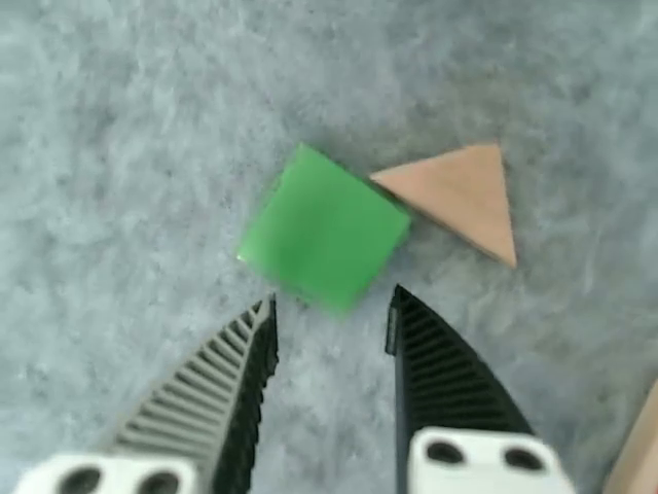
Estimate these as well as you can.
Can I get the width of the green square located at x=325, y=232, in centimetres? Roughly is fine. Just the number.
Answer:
3
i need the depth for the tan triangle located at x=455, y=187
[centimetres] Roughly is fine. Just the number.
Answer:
12
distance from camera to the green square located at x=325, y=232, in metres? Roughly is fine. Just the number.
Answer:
0.12
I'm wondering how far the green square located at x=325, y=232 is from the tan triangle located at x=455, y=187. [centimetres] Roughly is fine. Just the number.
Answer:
4
